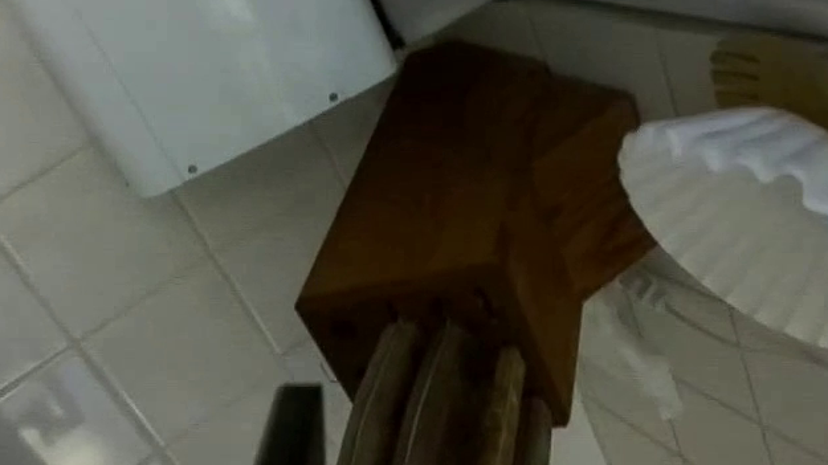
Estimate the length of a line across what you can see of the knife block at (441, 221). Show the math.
True size ≈ 16.0 cm
Edge pixels: (351, 180), (593, 290)
Apparent size = sqrt((593 - 351)^2 + (290 - 180)^2) = 266 px
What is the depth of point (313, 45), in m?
0.549
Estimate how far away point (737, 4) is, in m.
0.438
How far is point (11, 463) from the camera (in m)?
0.688
